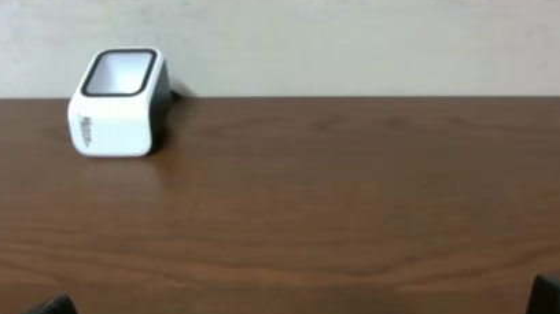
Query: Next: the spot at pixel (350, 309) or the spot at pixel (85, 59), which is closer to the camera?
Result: The spot at pixel (350, 309).
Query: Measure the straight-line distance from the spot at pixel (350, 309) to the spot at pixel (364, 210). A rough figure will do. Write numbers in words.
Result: One hundred twelve millimetres.
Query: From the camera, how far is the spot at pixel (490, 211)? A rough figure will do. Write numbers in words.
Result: Three hundred eighty-five millimetres.
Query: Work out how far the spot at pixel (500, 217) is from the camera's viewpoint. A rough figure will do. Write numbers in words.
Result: Three hundred seventy-seven millimetres.
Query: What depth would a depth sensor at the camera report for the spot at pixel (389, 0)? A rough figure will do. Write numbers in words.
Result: Five hundred twenty-two millimetres.
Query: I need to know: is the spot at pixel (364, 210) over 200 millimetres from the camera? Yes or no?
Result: Yes.
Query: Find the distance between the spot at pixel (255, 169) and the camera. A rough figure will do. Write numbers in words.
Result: Four hundred fifty-six millimetres.
